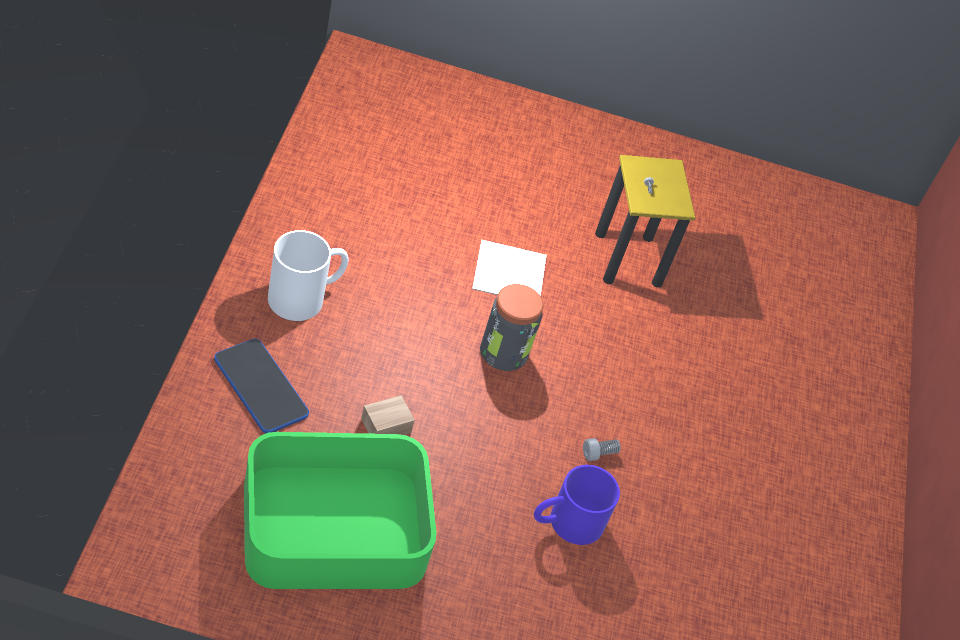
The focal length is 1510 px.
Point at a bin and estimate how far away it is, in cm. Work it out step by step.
Position in the image: (337, 511)
Edges: (244, 510), (433, 510)
Apparent size = 433 − 244 = 189 px
Actual size ≈ 24.2 cm
Depth = focal length × actual size / apparent size = 1510 × 24.2 / 189 = 193.3 cm
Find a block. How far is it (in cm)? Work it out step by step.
Position in the image: (388, 417)
Edges: (365, 425), (410, 412)
Apparent size = √((410 − 365)² + (425 − 412)²) = 47 px
Actual size ≈ 6.5 cm
Depth = focal length × actual size / apparent size = 1510 × 6.5 / 47 = 208.8 cm
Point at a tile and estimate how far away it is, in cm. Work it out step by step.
Position in the image: (507, 268)
Edges: (477, 265), (542, 277)
Apparent size = √((542 − 477)² + (277 − 265)²) = 66 px
Actual size ≈ 10.3 cm
Depth = focal length × actual size / apparent size = 1510 × 10.3 / 66 = 235.7 cm
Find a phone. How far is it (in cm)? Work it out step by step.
Position in the image: (261, 385)
Edges: (240, 399), (281, 371)
Apparent size = √((281 − 240)² + (399 − 371)²) = 50 px
Actual size ≈ 7.3 cm
Depth = focal length × actual size / apparent size = 1510 × 7.3 / 50 = 220.5 cm
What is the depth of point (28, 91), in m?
3.659
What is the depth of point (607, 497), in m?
2.054
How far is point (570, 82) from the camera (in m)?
2.601
